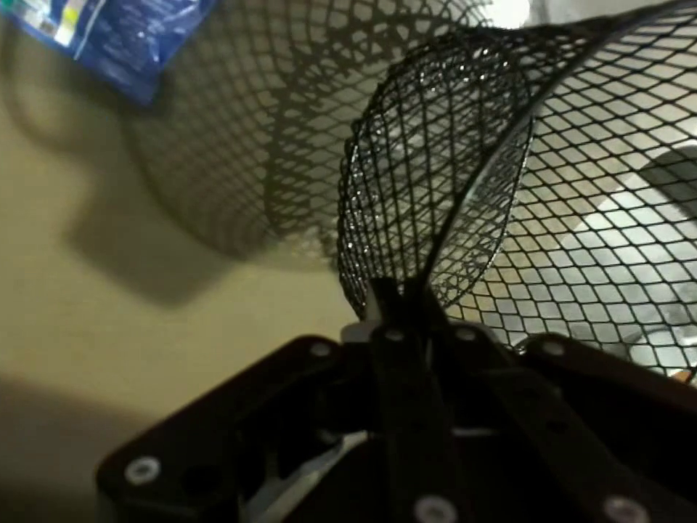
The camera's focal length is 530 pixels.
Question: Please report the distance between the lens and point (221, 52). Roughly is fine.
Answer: Roughly 23 centimetres

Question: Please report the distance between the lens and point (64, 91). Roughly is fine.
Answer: Roughly 23 centimetres

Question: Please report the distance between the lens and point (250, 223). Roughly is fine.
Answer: Roughly 29 centimetres

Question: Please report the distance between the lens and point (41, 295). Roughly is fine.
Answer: Roughly 29 centimetres

